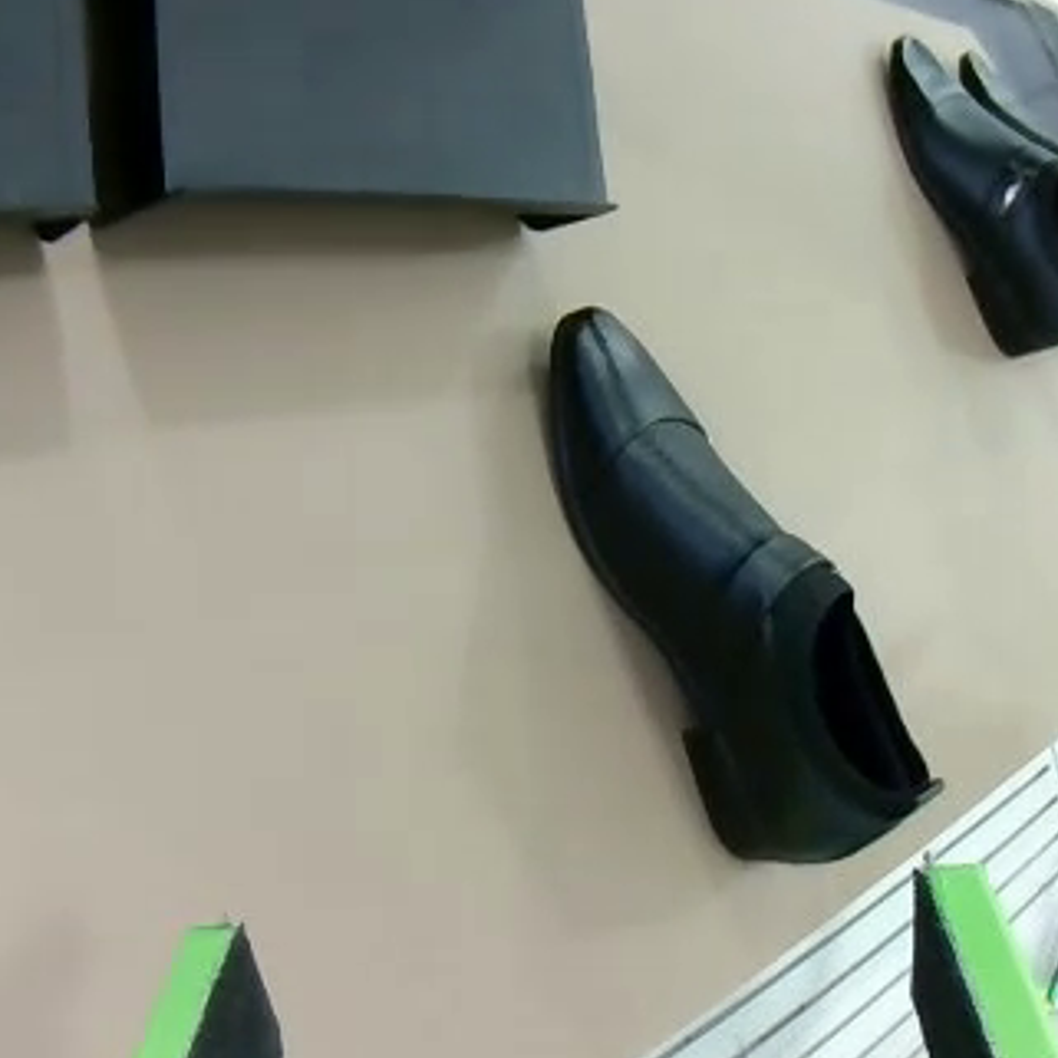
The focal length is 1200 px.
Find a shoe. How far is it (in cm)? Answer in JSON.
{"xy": [805, 756], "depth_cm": 48.5}
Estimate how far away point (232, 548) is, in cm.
43.0
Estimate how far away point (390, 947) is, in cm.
43.0
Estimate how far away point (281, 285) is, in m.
0.471
